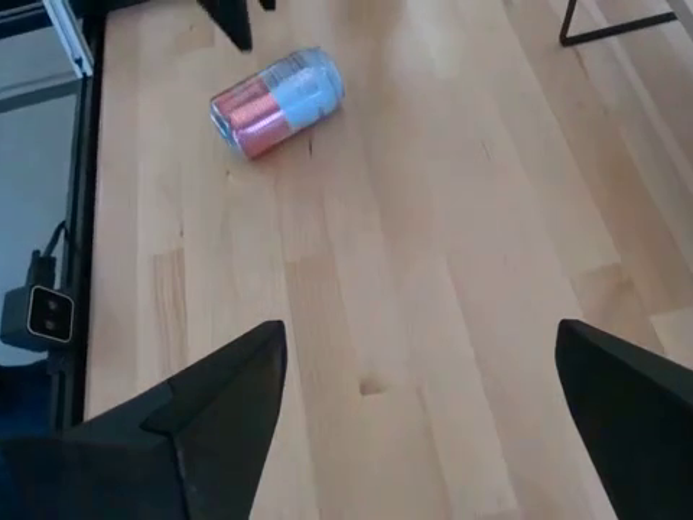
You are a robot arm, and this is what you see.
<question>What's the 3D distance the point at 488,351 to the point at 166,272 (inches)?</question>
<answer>11.8</answer>
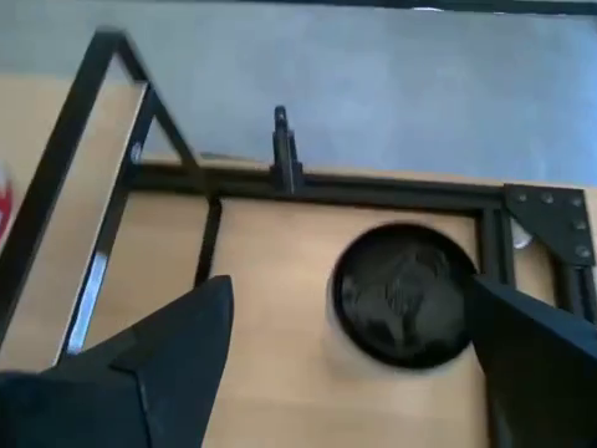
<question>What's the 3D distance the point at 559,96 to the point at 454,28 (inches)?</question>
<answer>17.6</answer>
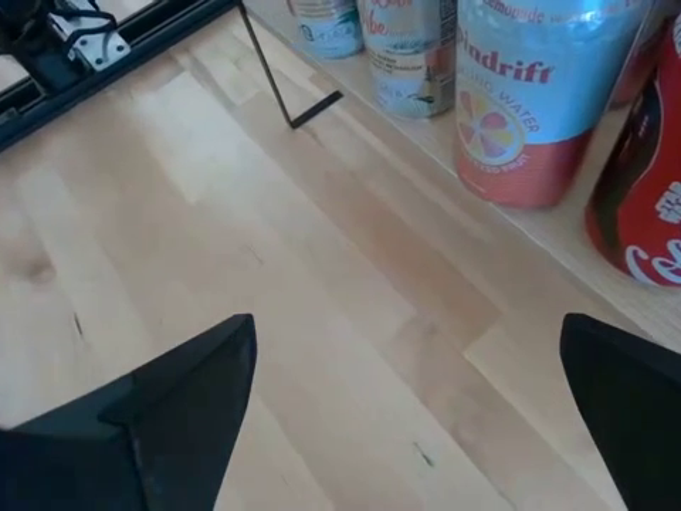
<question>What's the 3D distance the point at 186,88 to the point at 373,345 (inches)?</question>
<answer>15.5</answer>
